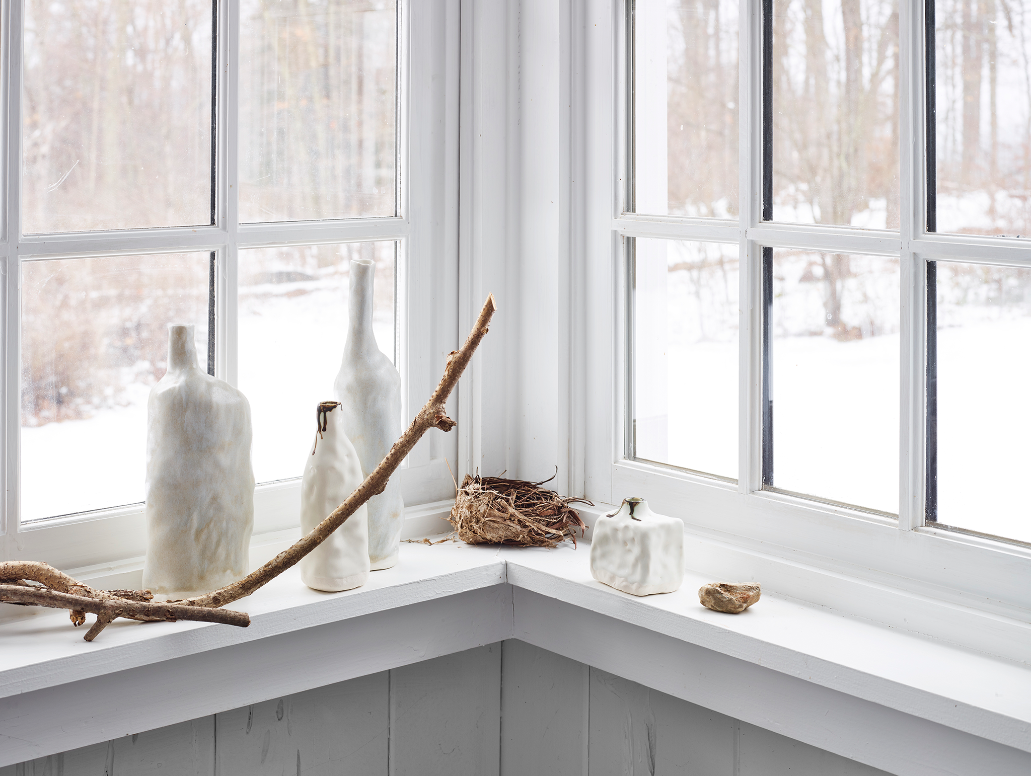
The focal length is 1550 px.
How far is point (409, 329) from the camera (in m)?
1.69
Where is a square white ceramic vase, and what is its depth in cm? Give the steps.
Location: (638, 549)
Opposite edges: (594, 527), (682, 574)
Size in the image = sqrt((682 - 594)**2 + (574 - 527)**2) = 100 px
Real size ~ 9.6 cm
Depth = focal length * real size / size in the image = 1550 * 9.6 / 100 = 148.8 cm
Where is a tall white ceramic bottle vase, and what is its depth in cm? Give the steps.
Location: (370, 413)
Opposite edges: (355, 259), (385, 568)
Size in the image = sqrt((385 - 355)**2 + (568 - 259)**2) = 310 px
Real size ~ 30.6 cm
Depth = focal length * real size / size in the image = 1550 * 30.6 / 310 = 153.0 cm
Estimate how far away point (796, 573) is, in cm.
147.9
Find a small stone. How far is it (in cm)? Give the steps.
Location: (728, 597)
Opposite edges: (698, 597), (758, 596)
Size in the image = sqrt((758 - 698)**2 + (597 - 596)**2) = 60 px
Real size ~ 5.6 cm
Depth = focal length * real size / size in the image = 1550 * 5.6 / 60 = 144.7 cm
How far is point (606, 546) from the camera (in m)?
1.50
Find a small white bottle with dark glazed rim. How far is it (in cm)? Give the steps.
Location: (327, 497)
Opposite edges: (327, 402), (337, 590)
Size in the image = sqrt((337 - 327)**2 + (590 - 402)**2) = 188 px
Real size ~ 17.9 cm
Depth = focal length * real size / size in the image = 1550 * 17.9 / 188 = 147.6 cm
